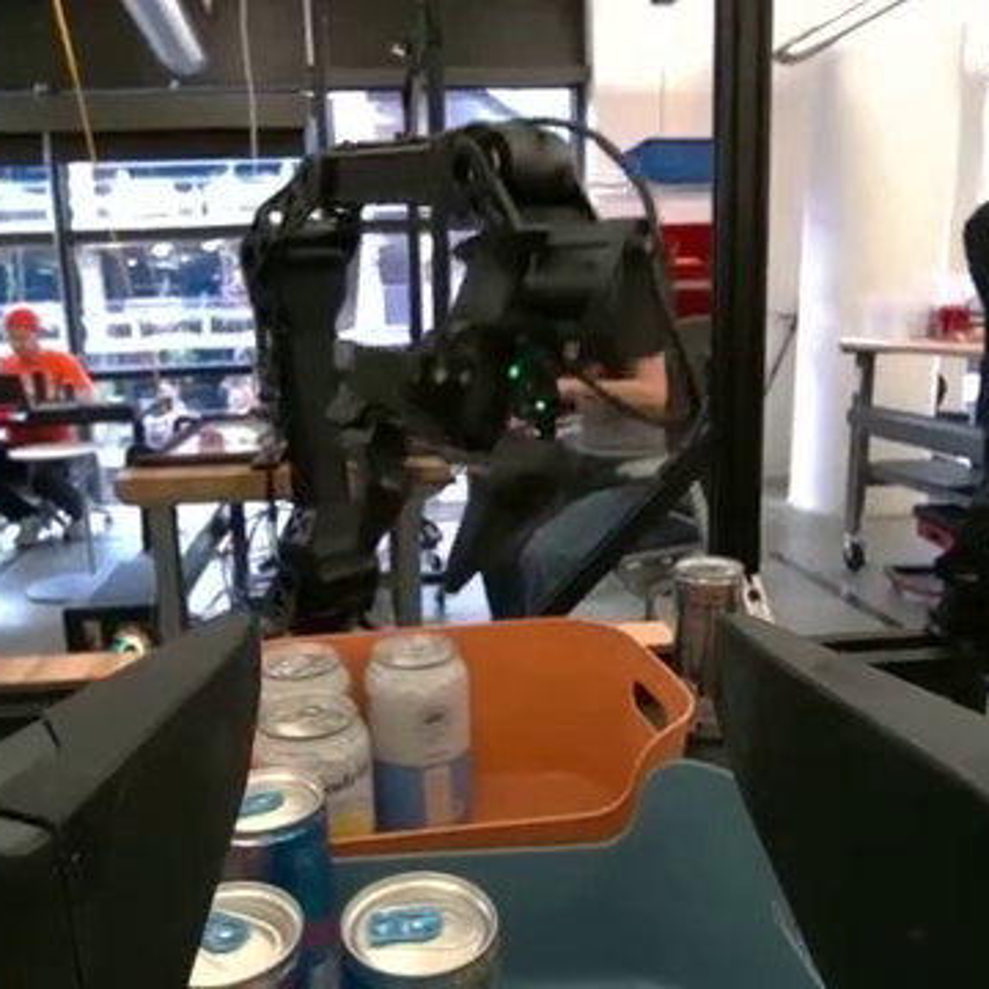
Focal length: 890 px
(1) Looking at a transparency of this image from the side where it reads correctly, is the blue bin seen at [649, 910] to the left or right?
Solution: right
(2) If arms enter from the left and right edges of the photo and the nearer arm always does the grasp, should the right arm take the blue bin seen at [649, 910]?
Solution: yes
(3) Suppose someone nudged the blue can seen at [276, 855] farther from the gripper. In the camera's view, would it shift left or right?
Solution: left
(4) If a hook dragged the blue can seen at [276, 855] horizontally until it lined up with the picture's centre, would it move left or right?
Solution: right
